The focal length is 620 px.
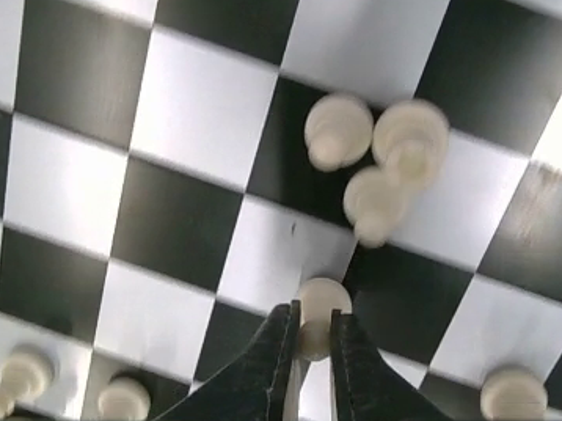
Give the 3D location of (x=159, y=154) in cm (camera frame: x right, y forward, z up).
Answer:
(-3.1, 16.0, 1.4)

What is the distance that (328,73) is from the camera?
0.475ft

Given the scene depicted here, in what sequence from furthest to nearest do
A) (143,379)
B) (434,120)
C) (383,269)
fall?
1. (143,379)
2. (383,269)
3. (434,120)

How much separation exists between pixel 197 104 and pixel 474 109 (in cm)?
6.6

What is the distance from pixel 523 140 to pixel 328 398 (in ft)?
0.298

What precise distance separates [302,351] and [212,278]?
3.8 cm

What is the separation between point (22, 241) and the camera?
17.7 cm

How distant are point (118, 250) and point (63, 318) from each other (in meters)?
0.031

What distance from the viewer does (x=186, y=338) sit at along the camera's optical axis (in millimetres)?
179

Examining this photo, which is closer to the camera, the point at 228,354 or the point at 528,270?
the point at 528,270

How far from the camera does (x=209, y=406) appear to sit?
0.086 metres

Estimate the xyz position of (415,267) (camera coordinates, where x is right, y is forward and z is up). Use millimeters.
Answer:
(35, 158, -15)

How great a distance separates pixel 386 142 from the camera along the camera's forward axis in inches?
5.43

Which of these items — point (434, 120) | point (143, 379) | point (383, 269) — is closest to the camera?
point (434, 120)

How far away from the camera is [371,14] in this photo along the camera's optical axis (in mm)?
138

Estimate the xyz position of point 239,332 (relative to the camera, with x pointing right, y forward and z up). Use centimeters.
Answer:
(-1.2, 17.5, -3.5)

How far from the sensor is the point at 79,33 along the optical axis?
15.3 cm

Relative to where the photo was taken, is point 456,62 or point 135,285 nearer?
point 456,62

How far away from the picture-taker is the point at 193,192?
16.2 centimetres

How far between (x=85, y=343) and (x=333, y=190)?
90 millimetres

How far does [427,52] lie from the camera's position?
0.139 m

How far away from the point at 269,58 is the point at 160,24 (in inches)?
1.04
